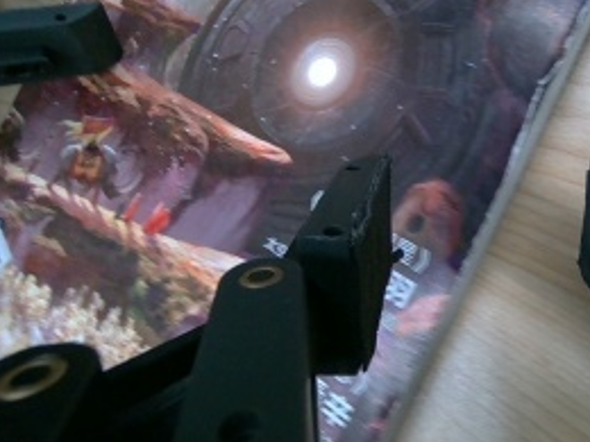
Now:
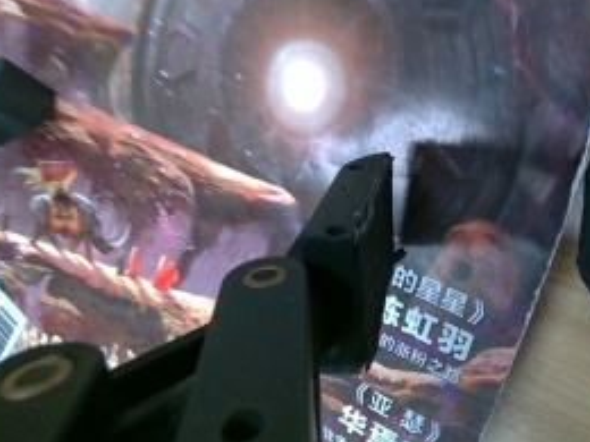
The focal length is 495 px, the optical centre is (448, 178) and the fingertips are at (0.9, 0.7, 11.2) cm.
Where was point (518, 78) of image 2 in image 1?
[484, 70]
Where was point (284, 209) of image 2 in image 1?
[280, 167]
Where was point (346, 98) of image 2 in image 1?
[352, 81]
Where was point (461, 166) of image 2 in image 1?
[430, 134]
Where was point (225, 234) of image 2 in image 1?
[223, 186]
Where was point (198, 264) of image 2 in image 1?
[190, 211]
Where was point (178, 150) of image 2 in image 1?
[206, 114]
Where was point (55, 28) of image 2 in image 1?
[142, 17]
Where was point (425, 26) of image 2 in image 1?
[422, 32]
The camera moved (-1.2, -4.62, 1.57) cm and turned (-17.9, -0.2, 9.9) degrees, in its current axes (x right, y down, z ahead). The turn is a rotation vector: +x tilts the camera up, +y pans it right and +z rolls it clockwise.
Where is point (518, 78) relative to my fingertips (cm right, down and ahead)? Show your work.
Match in image 1: (484, 70)
Lens distortion: small
Without the rotation = (484, 70) rotated by (17.9, 0.2, -9.9) degrees = (454, -115)
Shift in y = -115 - 78 = -193 px
Pixels from centre = -115 - 178 = -293 px
Depth = (focal length * move down - pixels from centre * move ahead) / shift = (495 * (-4.62) - (-293) * 1.57) / (-193) = (-2286.9 - (-460.01)) / (-193) = -1826.89 / (-193) = 9.5 cm
Right of the camera = (x - centre x) * depth / focal length = (518 - 448) * 9.5 / 495 = 1.3 cm
Down from the camera = (y - centre y) * depth / focal length = (78 - 178) * 9.5 / 495 = -1.9 cm
From the fingertips = (right, down, depth) - fingertips = (1.3, -1.9, 9.5) - (0.9, 0.7, 11.2) = (0.4, -2.6, -1.7) cm
Between the fingers? no
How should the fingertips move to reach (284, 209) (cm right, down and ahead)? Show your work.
Match in image 1: (280, 167)
Lens distortion: small
Without the rotation = (280, 167) rotated by (17.9, 0.2, -9.9) degrees = (261, 38)
Shift in y = 38 - 209 = -171 px
Pixels from centre = 38 - 178 = -140 px
Depth = (focal length * move down - pixels from centre * move ahead) / shift = (495 * (-4.62) - (-140) * 1.57) / (-171) = (-2286.9 - (-219.8)) / (-171) = -2067.1 / (-171) = 12.1 cm
Right of the camera = (x - centre x) * depth / focal length = (284 - 448) * 12.1 / 495 = -4.0 cm
Down from the camera = (y - centre y) * depth / focal length = (209 - 178) * 12.1 / 495 = 0.8 cm
From the fingertips = (right, down, depth) - fingertips = (-4.0, 0.8, 12.1) - (0.9, 0.7, 11.2) = (-4.9, 0.1, 0.9) cm
Between the fingers? maybe
